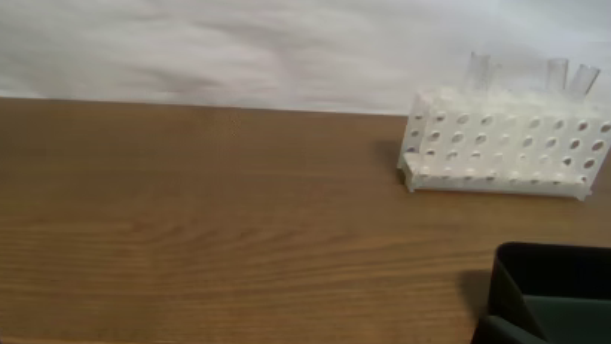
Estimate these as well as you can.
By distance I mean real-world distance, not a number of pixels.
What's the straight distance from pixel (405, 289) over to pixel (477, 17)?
38.6 centimeters.
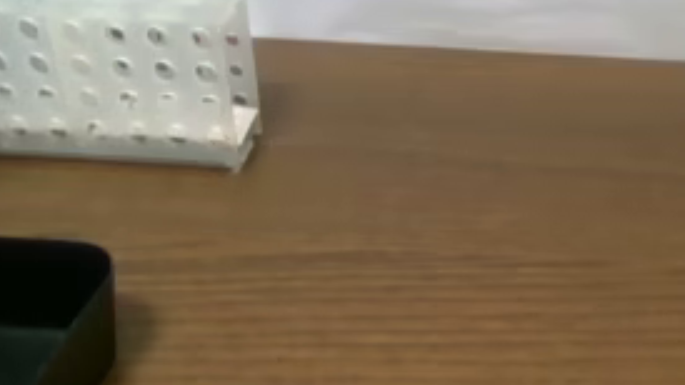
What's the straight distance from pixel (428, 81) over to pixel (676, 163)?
18.6 centimeters.
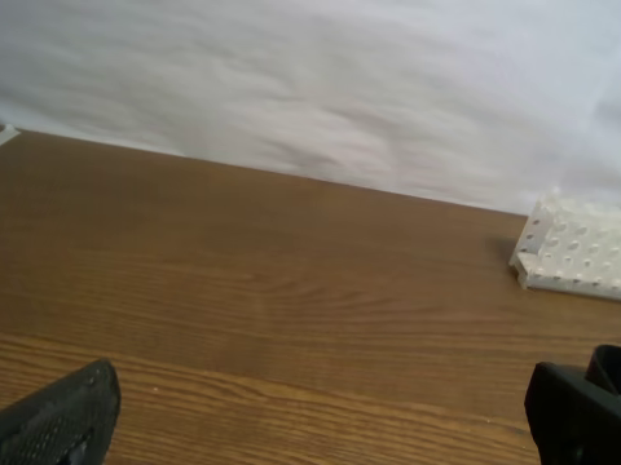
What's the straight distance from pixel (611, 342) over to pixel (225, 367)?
36.4 centimeters.
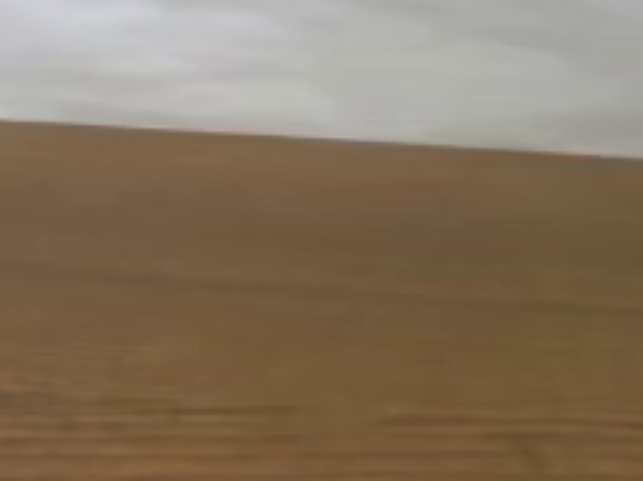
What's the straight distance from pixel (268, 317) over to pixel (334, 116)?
20.9 centimeters.
